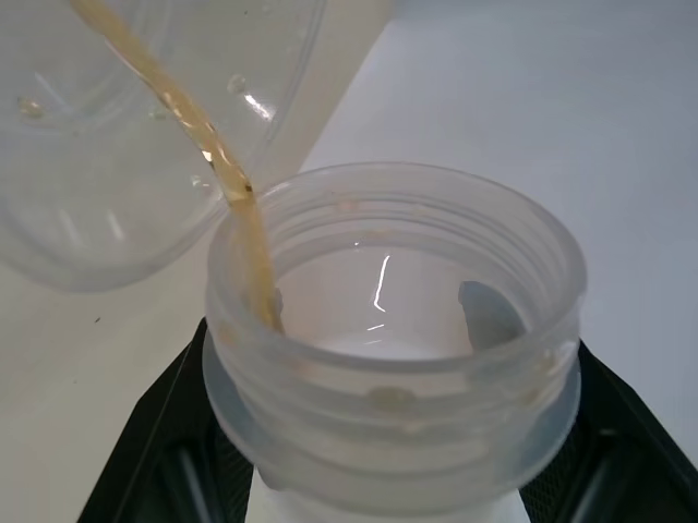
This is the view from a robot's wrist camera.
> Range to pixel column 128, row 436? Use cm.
6.2 cm
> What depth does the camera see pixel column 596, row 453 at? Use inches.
2.5 in
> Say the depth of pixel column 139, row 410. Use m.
0.064 m
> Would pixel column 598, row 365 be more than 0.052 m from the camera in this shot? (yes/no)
Yes
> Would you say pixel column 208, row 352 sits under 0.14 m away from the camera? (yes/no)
Yes
